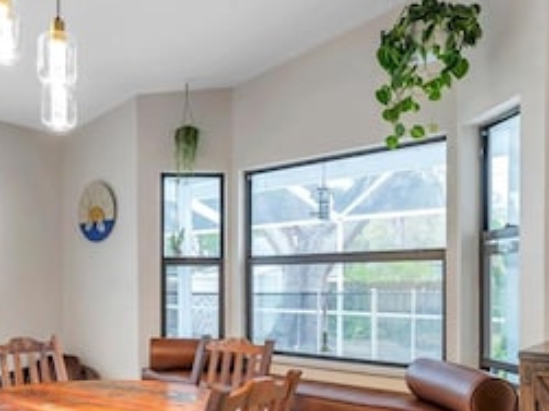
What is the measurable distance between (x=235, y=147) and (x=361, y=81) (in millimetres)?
1024

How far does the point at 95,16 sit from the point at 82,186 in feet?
5.66

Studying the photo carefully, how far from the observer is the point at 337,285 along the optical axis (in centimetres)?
384

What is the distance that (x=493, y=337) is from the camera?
10.4 ft

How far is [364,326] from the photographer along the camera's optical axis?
12.1 feet

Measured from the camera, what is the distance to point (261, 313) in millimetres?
4096

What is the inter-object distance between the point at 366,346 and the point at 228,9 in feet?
7.07

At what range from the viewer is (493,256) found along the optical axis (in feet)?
10.6

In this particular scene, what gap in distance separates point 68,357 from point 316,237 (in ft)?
6.94

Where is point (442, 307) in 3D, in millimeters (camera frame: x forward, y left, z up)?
(3386, -902, -599)

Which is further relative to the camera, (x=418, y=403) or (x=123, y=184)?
(x=123, y=184)

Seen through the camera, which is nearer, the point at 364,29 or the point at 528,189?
the point at 528,189

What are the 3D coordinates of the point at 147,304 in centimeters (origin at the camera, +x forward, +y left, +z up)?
(392, 92, -72)

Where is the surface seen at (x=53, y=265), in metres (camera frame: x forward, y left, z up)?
(4.41, 1.84, -0.50)

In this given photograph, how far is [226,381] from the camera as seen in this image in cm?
283

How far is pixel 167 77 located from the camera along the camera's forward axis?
393cm

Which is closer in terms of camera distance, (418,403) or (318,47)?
(418,403)

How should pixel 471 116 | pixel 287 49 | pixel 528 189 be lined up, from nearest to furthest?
1. pixel 528 189
2. pixel 471 116
3. pixel 287 49

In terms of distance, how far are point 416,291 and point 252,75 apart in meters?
1.86

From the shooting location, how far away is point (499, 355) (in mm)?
3130

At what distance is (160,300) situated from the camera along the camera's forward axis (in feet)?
13.1

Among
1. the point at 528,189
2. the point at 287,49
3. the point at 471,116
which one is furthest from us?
the point at 287,49

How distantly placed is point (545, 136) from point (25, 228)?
11.4 ft
